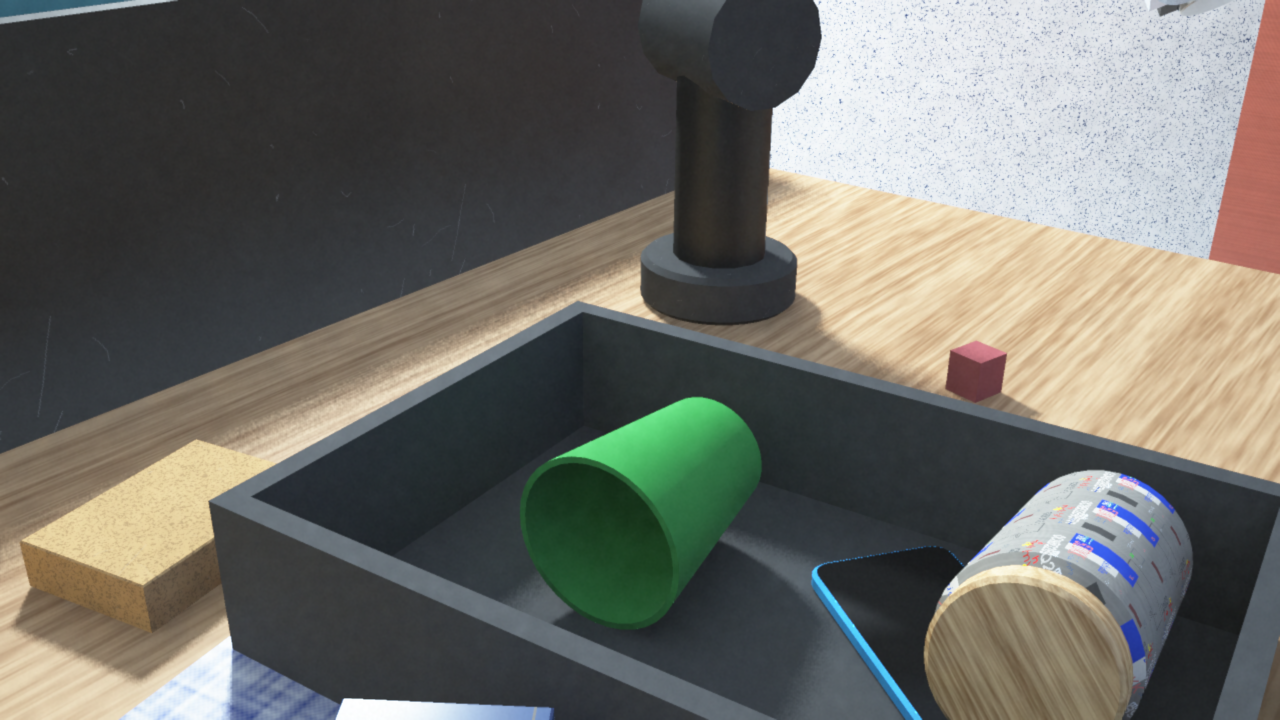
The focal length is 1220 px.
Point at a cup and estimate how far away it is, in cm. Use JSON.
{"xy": [616, 529], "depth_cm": 58.2}
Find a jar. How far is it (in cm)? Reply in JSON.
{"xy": [1062, 606], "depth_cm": 40.0}
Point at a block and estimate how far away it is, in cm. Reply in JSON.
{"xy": [975, 371], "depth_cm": 74.4}
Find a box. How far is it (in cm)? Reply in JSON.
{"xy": [142, 539], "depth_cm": 56.0}
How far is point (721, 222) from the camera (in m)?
0.845
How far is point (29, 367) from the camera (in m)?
0.776
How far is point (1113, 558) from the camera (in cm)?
43.4
